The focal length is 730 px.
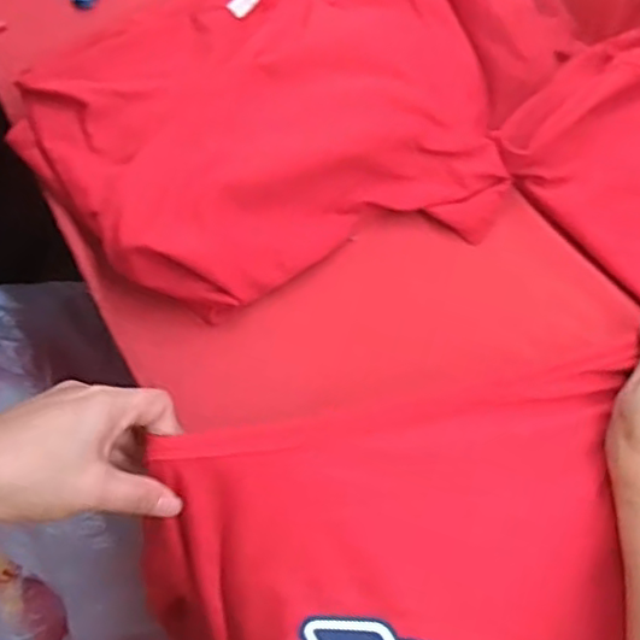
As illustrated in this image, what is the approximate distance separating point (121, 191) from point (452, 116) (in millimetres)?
235

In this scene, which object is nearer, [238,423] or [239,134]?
[238,423]

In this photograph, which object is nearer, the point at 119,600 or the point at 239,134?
the point at 239,134

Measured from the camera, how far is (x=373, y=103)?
513 millimetres

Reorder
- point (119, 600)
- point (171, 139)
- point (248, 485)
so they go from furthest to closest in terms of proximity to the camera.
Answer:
point (119, 600) > point (171, 139) > point (248, 485)

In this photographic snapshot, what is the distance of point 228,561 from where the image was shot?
42.0cm

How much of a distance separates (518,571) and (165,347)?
26.5cm

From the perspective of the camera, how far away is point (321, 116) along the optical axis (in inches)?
19.95

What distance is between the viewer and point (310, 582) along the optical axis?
414mm

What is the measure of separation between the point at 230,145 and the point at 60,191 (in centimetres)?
12.8

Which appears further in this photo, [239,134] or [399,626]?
[239,134]

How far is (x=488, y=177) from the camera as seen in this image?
1.682 feet

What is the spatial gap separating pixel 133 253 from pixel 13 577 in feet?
1.43

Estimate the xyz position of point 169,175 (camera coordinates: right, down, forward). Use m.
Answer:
(-0.098, -0.094, 0.482)

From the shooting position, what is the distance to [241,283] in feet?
1.59

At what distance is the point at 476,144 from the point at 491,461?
0.738ft

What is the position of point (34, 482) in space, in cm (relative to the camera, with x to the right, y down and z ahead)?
(-13.3, 7.6, 33.9)

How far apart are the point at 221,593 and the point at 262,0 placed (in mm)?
429

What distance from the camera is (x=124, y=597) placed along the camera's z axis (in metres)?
0.59

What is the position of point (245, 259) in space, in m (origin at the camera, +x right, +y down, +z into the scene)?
(-0.049, -0.039, 0.486)

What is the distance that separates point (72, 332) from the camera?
719 mm

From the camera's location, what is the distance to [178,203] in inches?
18.73

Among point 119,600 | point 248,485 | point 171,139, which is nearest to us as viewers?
point 248,485
